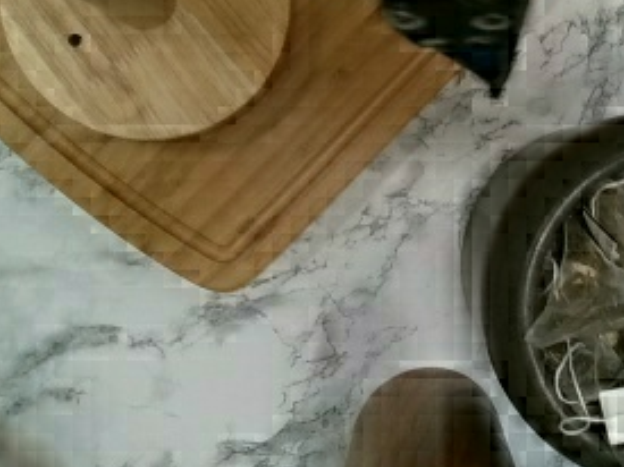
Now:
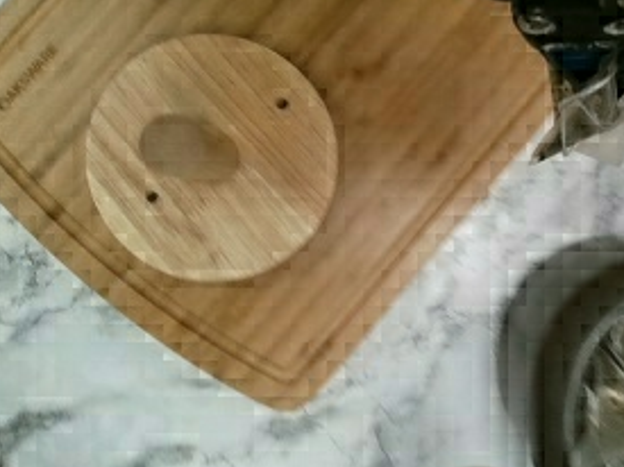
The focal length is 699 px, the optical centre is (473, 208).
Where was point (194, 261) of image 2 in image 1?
[119, 116]
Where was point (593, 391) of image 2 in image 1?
[559, 265]
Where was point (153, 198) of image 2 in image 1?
[75, 40]
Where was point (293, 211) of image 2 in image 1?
[234, 66]
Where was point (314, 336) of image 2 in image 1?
[256, 213]
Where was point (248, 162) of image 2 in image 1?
[185, 5]
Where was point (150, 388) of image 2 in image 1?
[73, 263]
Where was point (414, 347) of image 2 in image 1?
[370, 236]
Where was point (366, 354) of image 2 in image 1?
[316, 240]
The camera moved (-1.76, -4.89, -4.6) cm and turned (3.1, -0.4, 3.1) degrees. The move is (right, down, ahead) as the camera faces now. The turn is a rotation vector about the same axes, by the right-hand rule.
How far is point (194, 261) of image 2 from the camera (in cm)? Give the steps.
Match in image 1: (119, 116)
Lens distortion: small
Corrected for the turn = (119, 116) rotated by (-3.1, 0.4, -3.1) degrees = (123, 173)
Disparity in y = 173 − 261 = -88 px
Pixels from centre = 173 − 208 = -35 px
Depth = (focal length × move down − pixels from centre × move ahead) / disparity = (699 × (-4.89) − (-35) × (-4.6)) / (-88) = (-3418.11 − 161) / (-88) = -3579.11 / (-88) = 40.7 cm
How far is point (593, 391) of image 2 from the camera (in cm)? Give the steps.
Match in image 1: (559, 265)
Lens distortion: small
Corrected for the turn = (559, 265) rotated by (-3.1, 0.4, -3.1) degrees = (568, 298)
Disparity in y = 298 − 391 = -93 px
Pixels from centre = 298 − 208 = 90 px
Depth = (focal length × move down − pixels from centre × move ahead) / disparity = (699 × (-4.89) − 90 × (-4.6)) / (-93) = (-3418.11 − (-414)) / (-93) = -3004.11 / (-93) = 32.3 cm
